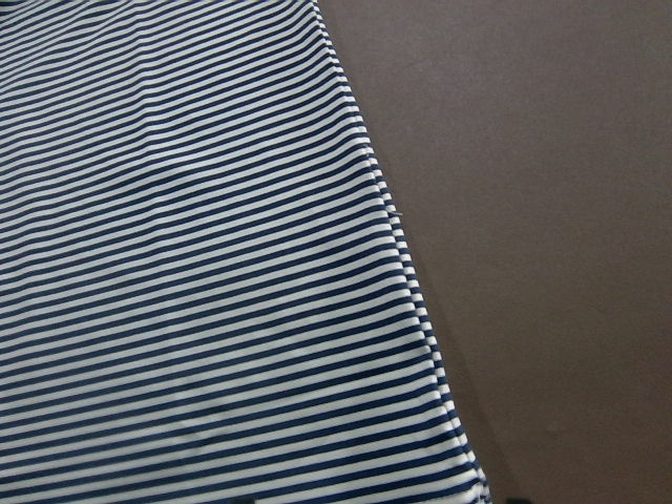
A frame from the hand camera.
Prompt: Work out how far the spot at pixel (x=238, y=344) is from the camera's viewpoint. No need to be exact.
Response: 22 cm.

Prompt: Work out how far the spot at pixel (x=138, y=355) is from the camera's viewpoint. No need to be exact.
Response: 23 cm.

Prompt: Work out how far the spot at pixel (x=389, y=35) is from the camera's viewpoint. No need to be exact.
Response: 26 cm.

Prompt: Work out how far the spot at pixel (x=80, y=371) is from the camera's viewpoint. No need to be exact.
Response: 24 cm.

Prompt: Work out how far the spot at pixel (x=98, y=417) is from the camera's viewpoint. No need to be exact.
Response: 23 cm.

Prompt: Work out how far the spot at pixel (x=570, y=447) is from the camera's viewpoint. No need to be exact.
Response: 18 cm.

